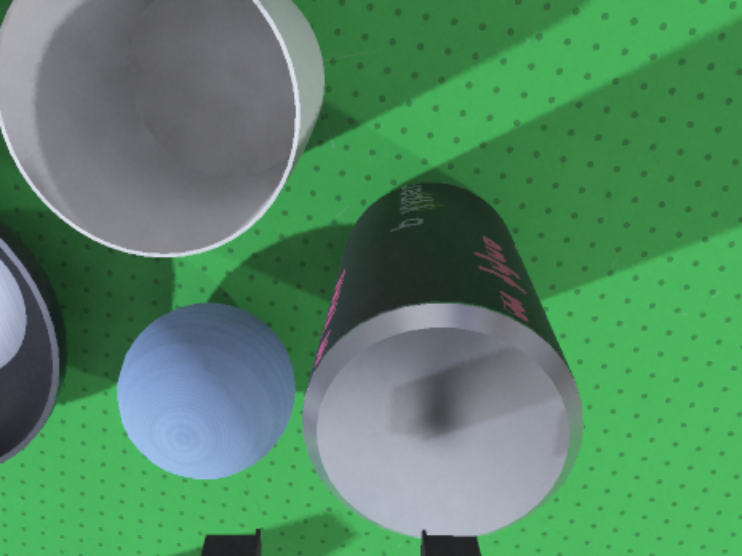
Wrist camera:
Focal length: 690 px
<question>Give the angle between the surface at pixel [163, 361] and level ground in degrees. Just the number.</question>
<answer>49</answer>
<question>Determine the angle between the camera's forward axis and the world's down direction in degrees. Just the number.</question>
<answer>21</answer>
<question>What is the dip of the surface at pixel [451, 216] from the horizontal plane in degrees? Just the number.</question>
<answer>90</answer>
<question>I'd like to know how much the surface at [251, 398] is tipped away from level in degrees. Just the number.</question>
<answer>49</answer>
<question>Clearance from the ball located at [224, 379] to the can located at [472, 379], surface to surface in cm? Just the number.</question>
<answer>3</answer>
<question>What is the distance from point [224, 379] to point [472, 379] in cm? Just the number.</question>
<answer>11</answer>
